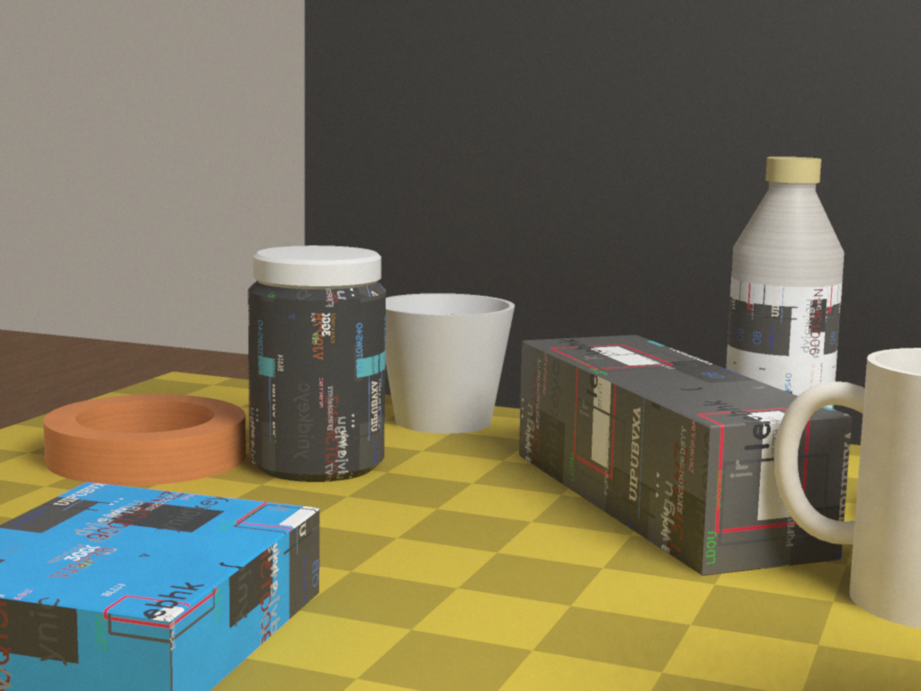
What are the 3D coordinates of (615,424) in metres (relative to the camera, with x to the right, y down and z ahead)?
(0.076, 0.039, 0.685)

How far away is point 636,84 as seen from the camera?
1088mm

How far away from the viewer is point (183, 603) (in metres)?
0.468

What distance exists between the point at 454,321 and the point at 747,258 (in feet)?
0.570

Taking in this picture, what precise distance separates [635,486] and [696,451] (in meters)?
0.063

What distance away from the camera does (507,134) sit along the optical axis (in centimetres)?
113.3

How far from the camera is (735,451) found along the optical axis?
1.992 ft

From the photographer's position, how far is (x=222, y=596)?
1.614ft

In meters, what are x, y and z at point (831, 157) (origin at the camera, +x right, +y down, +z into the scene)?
(0.277, -0.140, 1.044)

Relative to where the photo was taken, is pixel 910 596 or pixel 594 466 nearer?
pixel 910 596

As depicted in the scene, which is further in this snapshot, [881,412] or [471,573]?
[471,573]

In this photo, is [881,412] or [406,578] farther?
[406,578]

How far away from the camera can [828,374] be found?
2.617 feet

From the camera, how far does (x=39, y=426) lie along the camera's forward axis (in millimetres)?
849

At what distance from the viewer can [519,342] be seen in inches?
45.63

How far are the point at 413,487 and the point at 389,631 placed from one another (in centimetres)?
19.7

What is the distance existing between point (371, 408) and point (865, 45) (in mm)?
507
